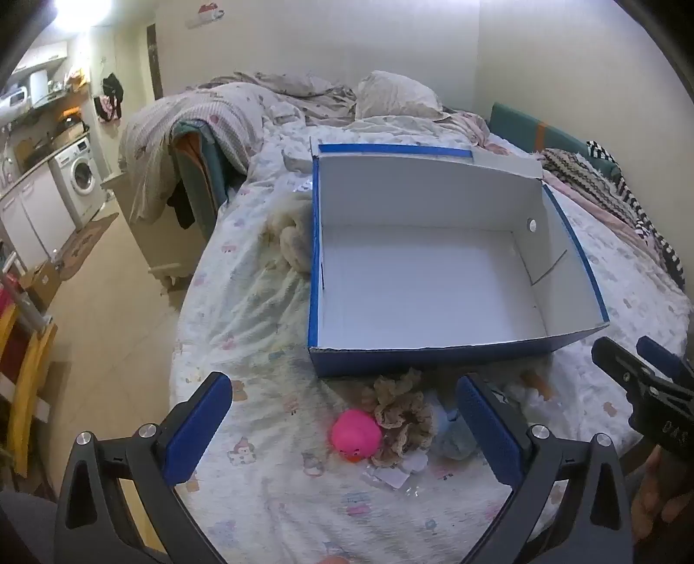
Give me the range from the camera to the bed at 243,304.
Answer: 34.1 cm.
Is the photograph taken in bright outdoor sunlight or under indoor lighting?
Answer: Indoor lighting
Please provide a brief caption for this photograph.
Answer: Robot gripper facing an open box on a bed
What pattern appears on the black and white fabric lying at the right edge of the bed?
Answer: Stripes
